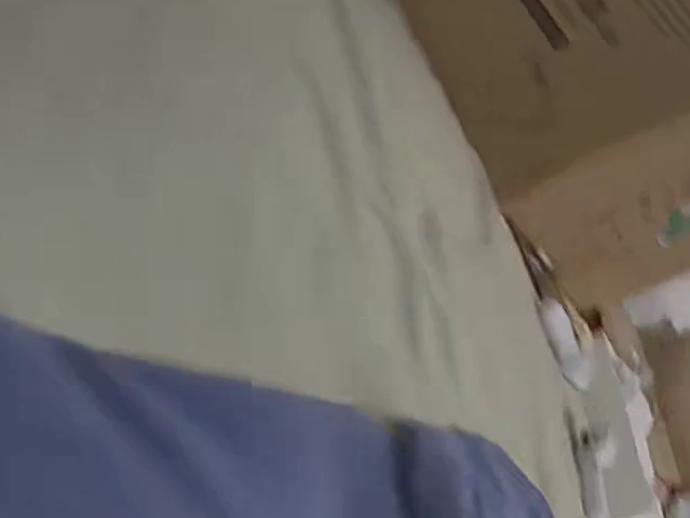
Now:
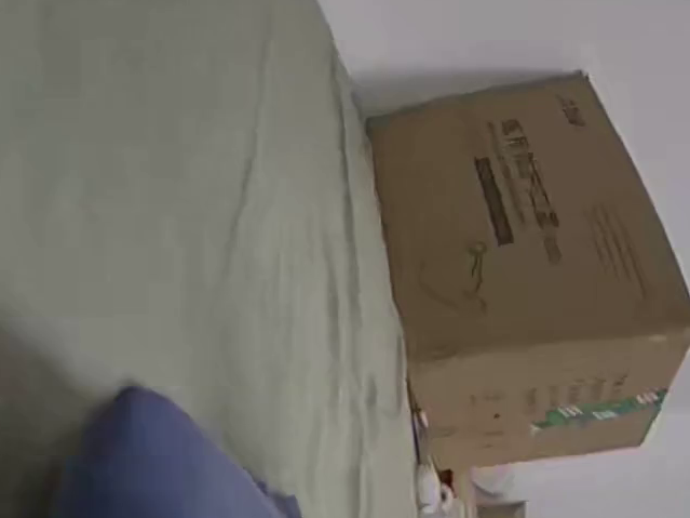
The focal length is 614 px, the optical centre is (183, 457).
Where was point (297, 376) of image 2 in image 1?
[268, 201]
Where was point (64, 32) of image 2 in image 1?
out of view
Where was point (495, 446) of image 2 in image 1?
[630, 269]
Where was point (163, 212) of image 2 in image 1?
[7, 84]
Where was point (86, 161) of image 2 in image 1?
out of view
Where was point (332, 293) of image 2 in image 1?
[329, 125]
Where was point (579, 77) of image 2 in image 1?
out of view
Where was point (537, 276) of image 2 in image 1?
[602, 69]
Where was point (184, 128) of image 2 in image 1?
[37, 13]
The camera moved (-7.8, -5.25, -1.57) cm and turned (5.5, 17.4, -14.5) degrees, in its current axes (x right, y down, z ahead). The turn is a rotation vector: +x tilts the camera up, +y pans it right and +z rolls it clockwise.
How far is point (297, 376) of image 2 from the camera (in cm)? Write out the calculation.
Match in image 1: (268, 201)
Lens distortion: too large to triangulate
Estimated depth ≈ 31.0 cm
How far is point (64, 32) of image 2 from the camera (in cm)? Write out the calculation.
Match in image 1: out of view, so can't triangulate
Estimated depth ≈ 15.0 cm
